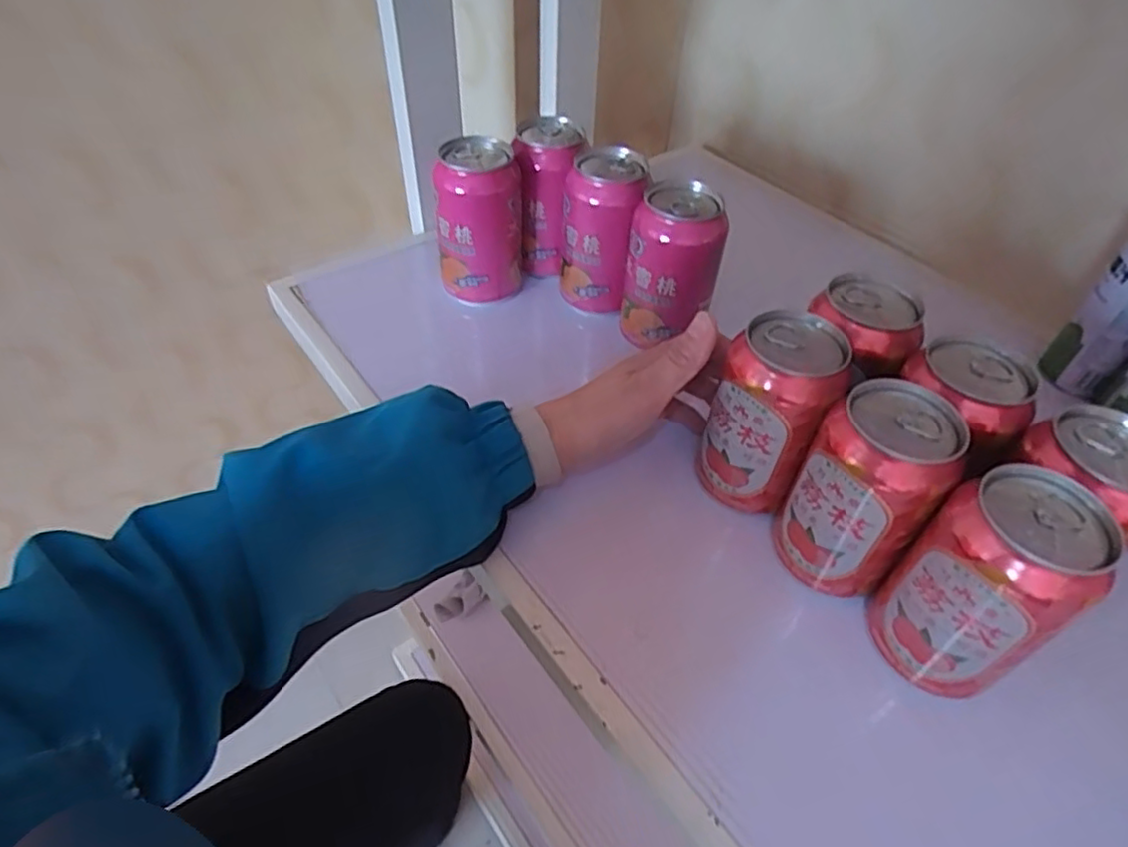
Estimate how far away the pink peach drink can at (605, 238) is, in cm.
49.2
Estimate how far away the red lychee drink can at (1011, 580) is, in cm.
30.2
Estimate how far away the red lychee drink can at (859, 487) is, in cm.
33.7
